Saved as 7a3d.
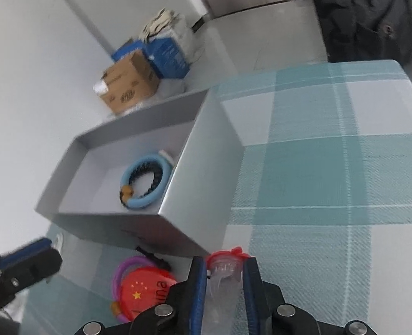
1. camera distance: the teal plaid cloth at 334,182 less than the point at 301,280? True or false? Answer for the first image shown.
False.
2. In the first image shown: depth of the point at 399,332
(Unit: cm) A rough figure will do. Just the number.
6
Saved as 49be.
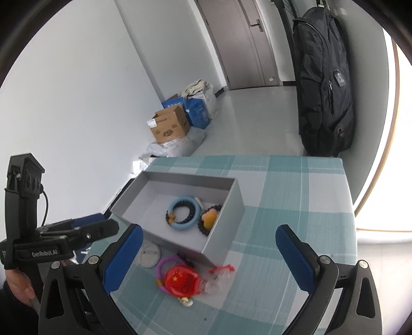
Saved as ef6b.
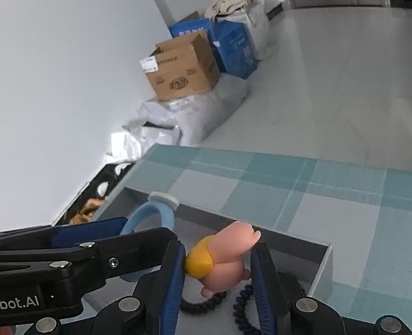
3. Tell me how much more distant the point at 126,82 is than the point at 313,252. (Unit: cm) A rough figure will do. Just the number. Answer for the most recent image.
100
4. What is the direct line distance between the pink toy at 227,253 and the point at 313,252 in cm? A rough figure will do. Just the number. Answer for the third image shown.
6
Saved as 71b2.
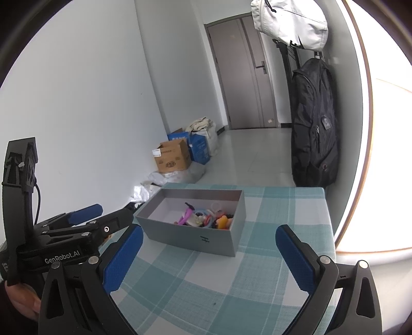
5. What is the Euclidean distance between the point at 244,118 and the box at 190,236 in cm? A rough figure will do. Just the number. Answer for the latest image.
254
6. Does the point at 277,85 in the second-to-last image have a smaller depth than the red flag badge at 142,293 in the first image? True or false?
False.
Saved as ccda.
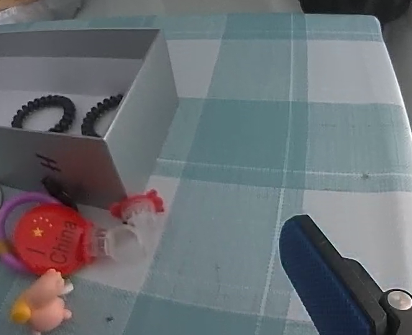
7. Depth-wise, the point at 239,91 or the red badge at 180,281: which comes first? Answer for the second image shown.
red badge at 180,281
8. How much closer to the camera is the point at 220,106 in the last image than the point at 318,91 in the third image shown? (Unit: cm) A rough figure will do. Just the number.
82
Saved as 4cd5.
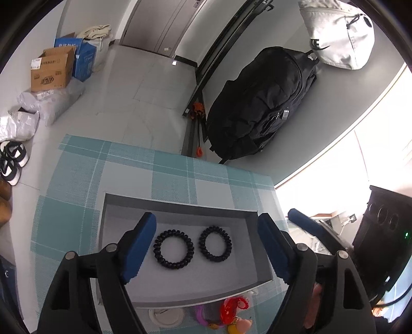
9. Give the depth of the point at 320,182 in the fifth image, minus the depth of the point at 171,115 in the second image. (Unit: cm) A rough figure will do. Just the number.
-84
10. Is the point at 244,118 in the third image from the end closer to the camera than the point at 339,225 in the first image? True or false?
False.
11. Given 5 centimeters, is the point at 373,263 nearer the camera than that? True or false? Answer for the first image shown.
False.
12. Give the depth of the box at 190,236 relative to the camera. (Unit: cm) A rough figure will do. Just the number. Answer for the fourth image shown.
23
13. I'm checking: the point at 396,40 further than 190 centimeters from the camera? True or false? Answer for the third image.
False.
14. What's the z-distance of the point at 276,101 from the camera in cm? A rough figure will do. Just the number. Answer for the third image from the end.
206
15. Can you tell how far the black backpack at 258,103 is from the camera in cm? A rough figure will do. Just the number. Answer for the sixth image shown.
39
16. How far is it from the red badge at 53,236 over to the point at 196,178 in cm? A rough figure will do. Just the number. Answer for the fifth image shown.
9
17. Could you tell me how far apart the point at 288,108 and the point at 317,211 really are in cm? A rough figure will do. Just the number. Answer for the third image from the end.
233
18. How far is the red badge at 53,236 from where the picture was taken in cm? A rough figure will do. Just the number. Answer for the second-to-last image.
19
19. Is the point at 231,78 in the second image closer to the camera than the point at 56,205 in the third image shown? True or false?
False.
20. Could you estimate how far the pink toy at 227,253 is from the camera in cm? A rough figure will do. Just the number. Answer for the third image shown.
11
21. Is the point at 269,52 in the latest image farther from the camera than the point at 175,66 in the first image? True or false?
False.
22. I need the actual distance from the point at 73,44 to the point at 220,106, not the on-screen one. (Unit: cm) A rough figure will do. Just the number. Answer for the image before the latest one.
11
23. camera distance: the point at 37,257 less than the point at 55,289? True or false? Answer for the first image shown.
True.
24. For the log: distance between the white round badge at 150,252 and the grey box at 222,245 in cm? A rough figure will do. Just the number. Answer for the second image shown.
12
